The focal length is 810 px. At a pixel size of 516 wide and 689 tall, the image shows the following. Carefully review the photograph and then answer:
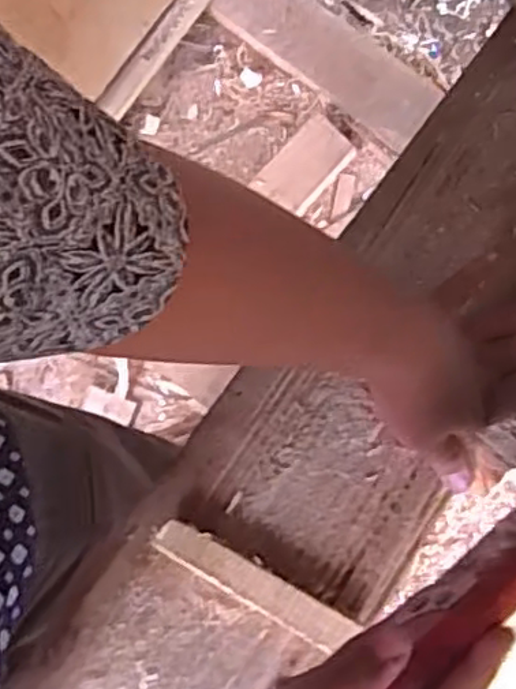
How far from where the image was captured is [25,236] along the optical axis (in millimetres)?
207

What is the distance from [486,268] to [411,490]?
0.509 ft

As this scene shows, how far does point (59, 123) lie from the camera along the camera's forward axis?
208mm

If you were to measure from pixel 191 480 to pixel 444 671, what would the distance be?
0.23 m

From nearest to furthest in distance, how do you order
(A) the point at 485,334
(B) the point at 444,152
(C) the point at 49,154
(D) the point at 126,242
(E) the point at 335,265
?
1. (C) the point at 49,154
2. (D) the point at 126,242
3. (E) the point at 335,265
4. (A) the point at 485,334
5. (B) the point at 444,152

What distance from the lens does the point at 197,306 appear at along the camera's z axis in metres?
0.31

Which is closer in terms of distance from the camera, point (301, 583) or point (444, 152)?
point (301, 583)

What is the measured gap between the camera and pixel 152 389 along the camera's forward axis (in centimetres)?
131.7

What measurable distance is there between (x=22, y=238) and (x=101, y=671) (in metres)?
0.39

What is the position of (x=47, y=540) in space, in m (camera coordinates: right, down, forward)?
(-0.148, 0.137, 0.631)

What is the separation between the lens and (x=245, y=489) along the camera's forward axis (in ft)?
1.77

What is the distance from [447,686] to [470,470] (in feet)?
0.56

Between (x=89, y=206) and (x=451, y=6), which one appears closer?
(x=89, y=206)

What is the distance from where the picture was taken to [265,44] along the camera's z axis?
136.4 cm

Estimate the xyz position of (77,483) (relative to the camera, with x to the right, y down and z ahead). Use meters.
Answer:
(-0.131, 0.099, 0.640)

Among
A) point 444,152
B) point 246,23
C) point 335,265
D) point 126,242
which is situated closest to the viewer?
point 126,242

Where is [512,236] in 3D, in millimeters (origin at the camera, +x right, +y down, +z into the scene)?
(177, -74, 540)

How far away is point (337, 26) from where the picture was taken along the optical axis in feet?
4.46

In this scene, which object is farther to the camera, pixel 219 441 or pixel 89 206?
pixel 219 441

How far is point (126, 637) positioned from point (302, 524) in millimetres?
123

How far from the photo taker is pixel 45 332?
0.24 m

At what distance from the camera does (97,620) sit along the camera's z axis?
1.773 feet

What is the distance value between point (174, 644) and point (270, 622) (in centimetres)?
6.0
